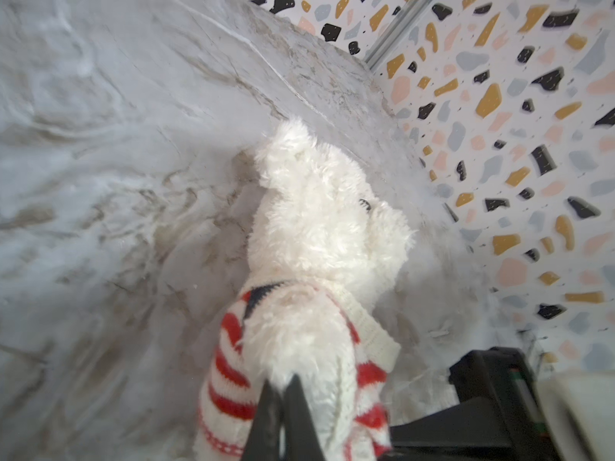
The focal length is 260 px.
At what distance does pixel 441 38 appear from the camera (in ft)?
2.194

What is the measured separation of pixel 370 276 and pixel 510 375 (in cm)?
8.8

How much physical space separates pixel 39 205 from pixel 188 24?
286mm

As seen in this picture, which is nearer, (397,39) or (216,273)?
(216,273)

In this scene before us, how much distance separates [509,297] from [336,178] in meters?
0.634

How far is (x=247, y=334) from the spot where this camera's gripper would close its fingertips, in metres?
0.022

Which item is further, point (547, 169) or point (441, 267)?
point (547, 169)

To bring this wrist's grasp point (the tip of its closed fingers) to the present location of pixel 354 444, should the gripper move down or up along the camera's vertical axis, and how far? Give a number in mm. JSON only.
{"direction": "down", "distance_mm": 27}

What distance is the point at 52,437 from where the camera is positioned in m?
0.113

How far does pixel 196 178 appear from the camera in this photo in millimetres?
232

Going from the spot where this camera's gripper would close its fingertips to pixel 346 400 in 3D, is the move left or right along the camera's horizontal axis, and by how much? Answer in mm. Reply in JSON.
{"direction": "right", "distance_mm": 23}

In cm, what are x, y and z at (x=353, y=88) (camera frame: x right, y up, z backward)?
(9.2, 28.0, -57.9)

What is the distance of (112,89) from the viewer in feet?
0.713

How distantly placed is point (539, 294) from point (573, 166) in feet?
0.805

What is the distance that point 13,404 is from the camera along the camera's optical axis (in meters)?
0.109

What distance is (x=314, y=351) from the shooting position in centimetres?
8.7

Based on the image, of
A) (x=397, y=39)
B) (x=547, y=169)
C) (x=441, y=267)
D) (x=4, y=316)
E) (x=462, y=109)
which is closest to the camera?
(x=4, y=316)

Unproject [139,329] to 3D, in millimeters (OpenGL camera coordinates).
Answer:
(-110, -60, -156)

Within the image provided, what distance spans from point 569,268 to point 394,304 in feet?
1.533

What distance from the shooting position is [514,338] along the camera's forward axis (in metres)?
0.541

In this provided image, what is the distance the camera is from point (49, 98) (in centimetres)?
18.1

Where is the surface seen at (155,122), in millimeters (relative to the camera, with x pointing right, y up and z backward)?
(-142, 93, -230)

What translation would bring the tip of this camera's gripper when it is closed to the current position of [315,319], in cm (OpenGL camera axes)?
(1.3, 2.4, -0.4)

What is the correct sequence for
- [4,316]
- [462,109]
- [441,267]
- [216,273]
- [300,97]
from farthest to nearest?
[462,109] → [441,267] → [300,97] → [216,273] → [4,316]

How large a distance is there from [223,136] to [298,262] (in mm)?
191

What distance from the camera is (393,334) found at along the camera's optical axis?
1.038ft

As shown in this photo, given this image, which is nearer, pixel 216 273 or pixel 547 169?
pixel 216 273
